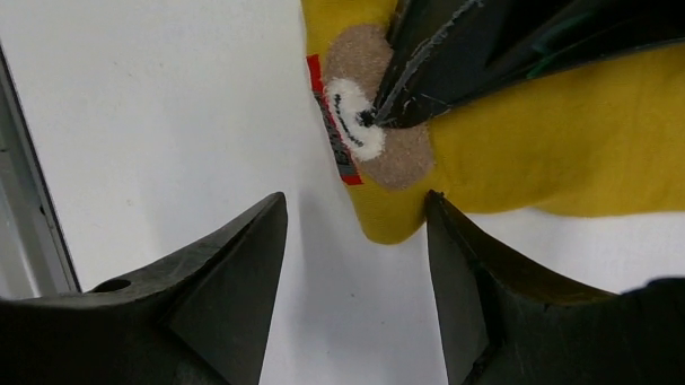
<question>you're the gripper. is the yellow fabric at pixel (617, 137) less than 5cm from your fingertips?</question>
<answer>no</answer>
